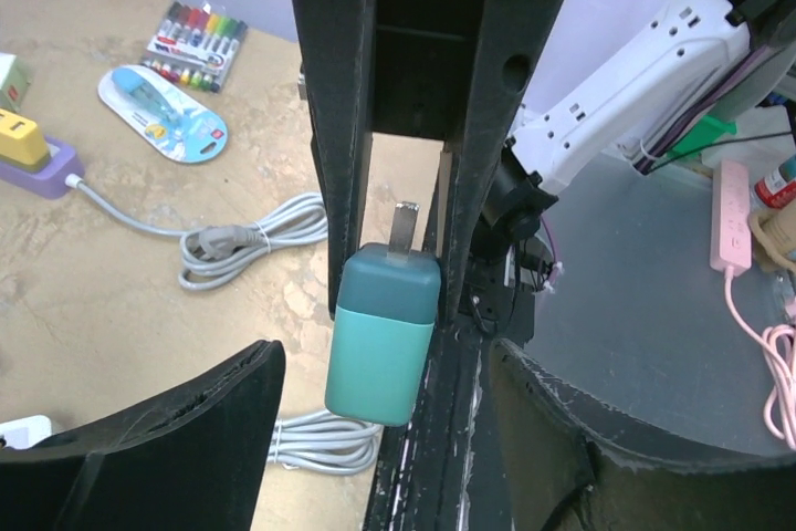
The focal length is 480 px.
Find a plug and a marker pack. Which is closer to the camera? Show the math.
Plug: pixel (13, 135), depth ≈ 41.1 cm
Marker pack: pixel (192, 49), depth ≈ 60.9 cm
Depths: 41.1 < 60.9
Closer to the camera: plug
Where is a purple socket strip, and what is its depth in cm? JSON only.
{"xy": [42, 183], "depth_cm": 45.2}
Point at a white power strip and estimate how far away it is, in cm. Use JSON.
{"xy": [20, 434], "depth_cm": 34.3}
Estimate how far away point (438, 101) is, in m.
0.168
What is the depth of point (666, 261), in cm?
67.1
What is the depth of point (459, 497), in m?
0.433
